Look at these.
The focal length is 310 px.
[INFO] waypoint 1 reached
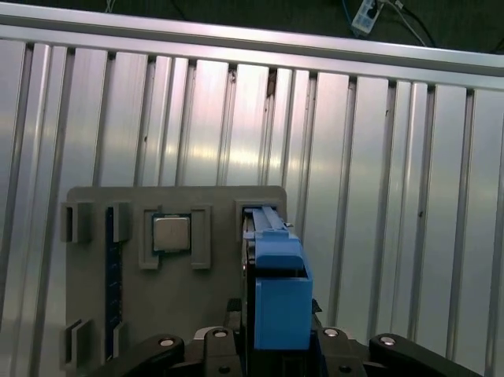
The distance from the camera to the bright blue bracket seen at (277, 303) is 4 inches.
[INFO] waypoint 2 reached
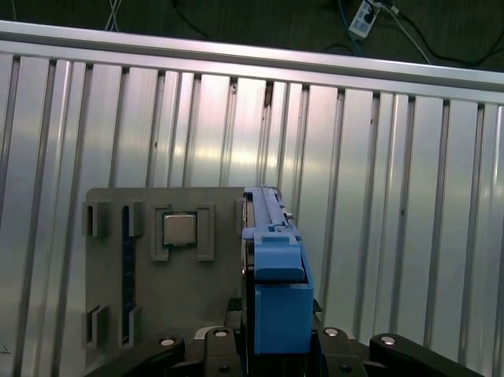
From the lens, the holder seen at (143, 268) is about 13 inches away.
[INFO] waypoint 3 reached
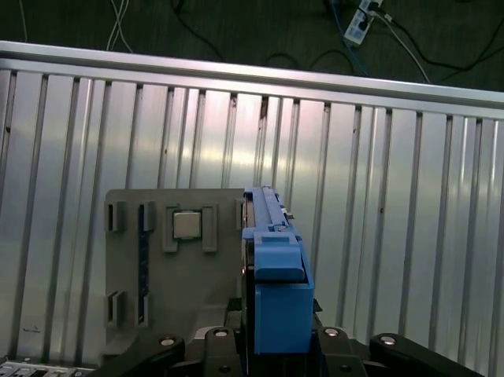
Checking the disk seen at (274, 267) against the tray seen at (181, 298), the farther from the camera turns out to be the tray.
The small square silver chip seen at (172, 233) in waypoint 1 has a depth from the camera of 11 inches.
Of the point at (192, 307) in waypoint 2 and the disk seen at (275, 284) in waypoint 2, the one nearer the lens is the disk seen at (275, 284) in waypoint 2.
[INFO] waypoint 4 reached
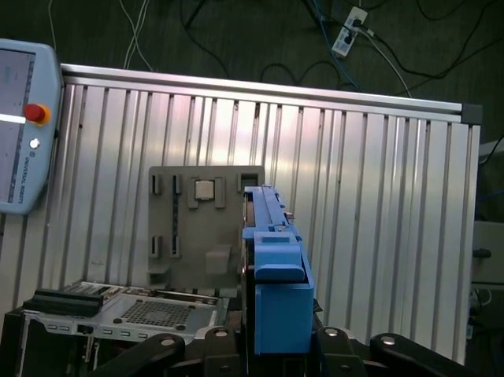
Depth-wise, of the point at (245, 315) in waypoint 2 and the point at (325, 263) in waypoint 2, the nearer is the point at (245, 315) in waypoint 2.
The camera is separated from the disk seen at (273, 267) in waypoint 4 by 4 inches.
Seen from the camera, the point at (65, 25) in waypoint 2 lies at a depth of 47 inches.
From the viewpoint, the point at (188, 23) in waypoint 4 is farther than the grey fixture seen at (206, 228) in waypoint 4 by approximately 35 inches.
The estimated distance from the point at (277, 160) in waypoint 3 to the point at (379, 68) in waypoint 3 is 43 inches.
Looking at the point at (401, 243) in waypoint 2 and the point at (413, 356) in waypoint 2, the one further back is the point at (401, 243) in waypoint 2.
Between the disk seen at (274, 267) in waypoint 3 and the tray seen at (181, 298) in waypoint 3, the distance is 12 inches.
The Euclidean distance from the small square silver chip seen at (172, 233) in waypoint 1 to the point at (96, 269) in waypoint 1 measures 3 inches.
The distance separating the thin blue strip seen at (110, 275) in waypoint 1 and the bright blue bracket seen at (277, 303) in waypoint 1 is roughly 8 inches.
